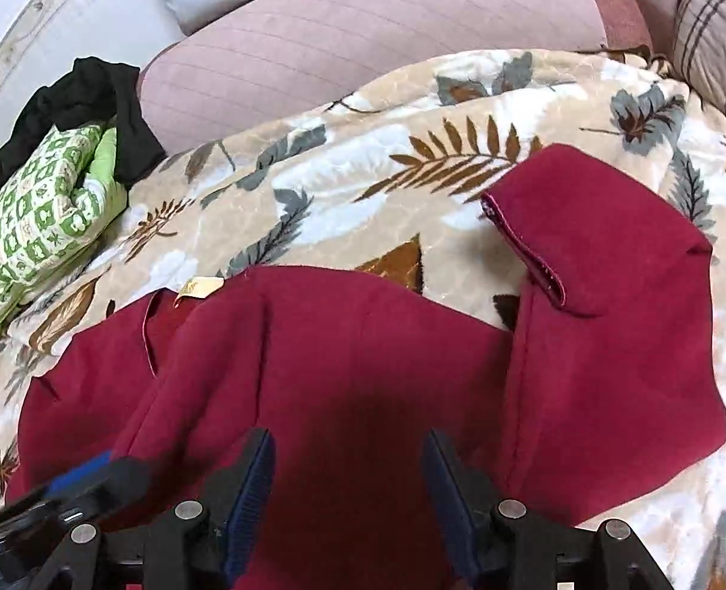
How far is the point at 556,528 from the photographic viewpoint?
6.7cm

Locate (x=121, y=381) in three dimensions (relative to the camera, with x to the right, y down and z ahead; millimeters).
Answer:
(-196, 65, 249)

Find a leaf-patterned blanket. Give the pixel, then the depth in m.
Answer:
[400,157], 0.300 m

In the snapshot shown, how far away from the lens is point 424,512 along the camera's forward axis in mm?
135

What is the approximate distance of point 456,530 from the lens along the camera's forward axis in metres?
0.07

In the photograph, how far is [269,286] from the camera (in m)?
0.25

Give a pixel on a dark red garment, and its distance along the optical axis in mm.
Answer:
(357, 351), 196 mm

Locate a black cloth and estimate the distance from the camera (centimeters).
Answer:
(99,104), 43.3 centimeters

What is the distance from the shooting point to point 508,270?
205 millimetres

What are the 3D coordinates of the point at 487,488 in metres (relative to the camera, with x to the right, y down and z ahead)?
(0.033, 0.048, 0.081)

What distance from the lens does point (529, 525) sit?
0.07 metres

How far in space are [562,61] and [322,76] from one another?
27.6cm

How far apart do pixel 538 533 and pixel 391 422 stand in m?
0.11

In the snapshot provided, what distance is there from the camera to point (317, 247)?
0.27m

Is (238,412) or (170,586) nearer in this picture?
(170,586)

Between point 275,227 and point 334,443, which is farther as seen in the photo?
point 275,227

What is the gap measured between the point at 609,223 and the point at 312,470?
0.650 feet

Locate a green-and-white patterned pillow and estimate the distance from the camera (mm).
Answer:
(34, 235), 372 mm

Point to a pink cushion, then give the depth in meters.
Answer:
[370,26], 0.344 meters

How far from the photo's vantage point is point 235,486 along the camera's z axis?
0.265ft

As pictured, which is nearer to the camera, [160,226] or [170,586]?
[170,586]

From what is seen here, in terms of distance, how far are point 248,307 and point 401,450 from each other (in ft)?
0.42
